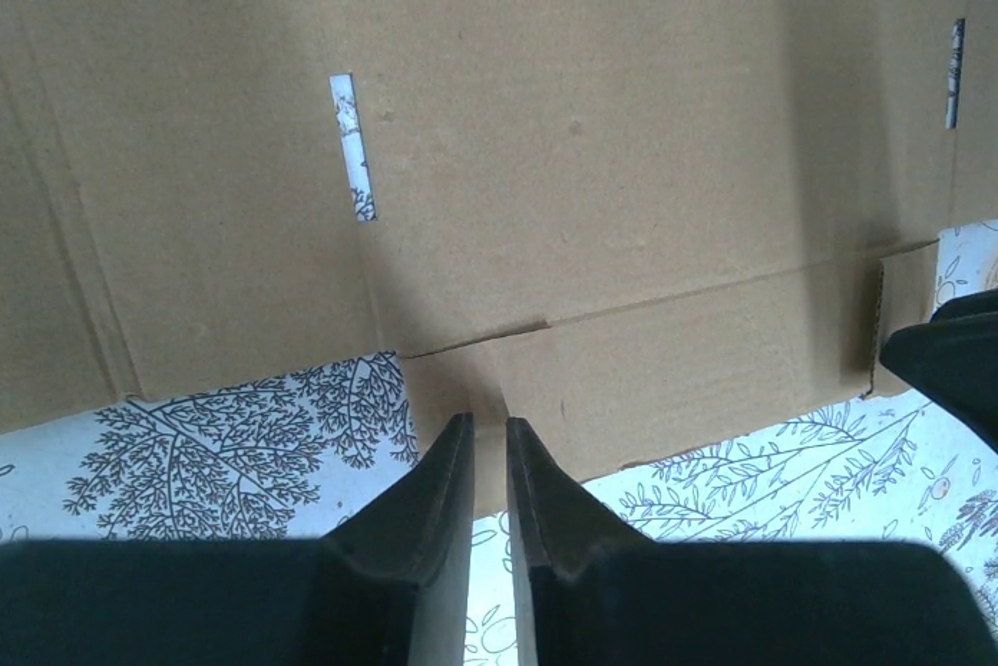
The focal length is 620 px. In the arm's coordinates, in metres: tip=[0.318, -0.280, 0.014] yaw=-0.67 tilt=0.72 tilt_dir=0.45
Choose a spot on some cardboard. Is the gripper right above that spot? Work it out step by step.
Cardboard: pixel (657, 165)
Going straight down, the gripper lands at: (483, 419)
Offset right in the image ≈ 0.046 m
Offset up in the image ≈ 0.062 m
Image right, in the arm's axes = (cos(yaw), sin(yaw)) = (cos(-0.67), sin(-0.67)) = (0.784, -0.621)
Image up, in the arm's axes = (-sin(yaw), cos(yaw)) = (0.621, 0.784)
Move = offset right * image right + offset up * image up = 0.046 * (0.784, -0.621) + 0.062 * (0.621, 0.784) = (0.075, 0.020) m
Target = tip + move = (0.318, -0.280) + (0.075, 0.020) = (0.393, -0.260) m
Length of the move = sqrt(0.075^2 + 0.020^2) = 0.078 m
Lined up (within 0.02 m)? 0.078 >= 0.02, so no
